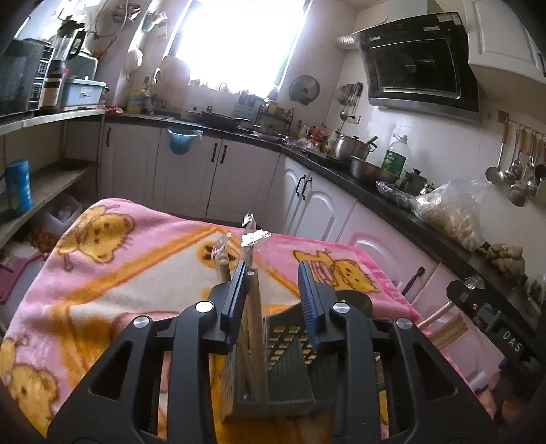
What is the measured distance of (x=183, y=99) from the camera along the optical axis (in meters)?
1.491

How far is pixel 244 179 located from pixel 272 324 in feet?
4.388

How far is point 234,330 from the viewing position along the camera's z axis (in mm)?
75

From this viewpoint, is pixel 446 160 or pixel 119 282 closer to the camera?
pixel 119 282

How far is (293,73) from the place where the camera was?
1654 millimetres

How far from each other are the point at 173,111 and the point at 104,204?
1.447 metres

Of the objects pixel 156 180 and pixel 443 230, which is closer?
pixel 443 230

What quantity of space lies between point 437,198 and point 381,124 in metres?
1.042

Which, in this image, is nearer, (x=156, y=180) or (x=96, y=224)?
(x=96, y=224)

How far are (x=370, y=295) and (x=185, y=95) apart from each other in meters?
1.917

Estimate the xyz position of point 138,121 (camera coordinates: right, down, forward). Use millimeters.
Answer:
(-854, -607, 1031)

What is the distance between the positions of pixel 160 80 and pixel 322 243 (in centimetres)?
175.6

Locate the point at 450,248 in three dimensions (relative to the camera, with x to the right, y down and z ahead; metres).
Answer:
(0.424, 0.073, 0.365)

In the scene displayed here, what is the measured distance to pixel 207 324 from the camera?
0.071 metres

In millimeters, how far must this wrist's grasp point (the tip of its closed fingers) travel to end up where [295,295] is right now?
271

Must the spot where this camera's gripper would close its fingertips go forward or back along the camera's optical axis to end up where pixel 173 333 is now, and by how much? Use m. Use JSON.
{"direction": "back", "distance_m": 0.066}

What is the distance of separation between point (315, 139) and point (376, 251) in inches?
52.61

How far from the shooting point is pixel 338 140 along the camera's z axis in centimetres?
122.8

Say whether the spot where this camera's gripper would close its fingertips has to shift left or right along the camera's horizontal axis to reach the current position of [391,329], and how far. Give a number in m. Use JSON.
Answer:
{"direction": "right", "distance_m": 0.044}

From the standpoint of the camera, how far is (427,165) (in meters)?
0.932

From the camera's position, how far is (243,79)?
163.5 cm

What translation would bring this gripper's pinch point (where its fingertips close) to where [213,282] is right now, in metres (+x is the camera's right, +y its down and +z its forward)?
(-0.103, 0.076, 0.211)

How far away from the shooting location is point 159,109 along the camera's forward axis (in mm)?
1399

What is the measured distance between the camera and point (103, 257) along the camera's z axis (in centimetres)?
28.1

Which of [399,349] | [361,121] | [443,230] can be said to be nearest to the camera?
[399,349]

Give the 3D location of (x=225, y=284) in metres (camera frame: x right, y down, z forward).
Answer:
(-0.023, 0.032, 0.097)

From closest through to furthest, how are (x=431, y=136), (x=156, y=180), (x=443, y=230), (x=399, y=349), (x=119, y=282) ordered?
1. (x=399, y=349)
2. (x=119, y=282)
3. (x=443, y=230)
4. (x=431, y=136)
5. (x=156, y=180)
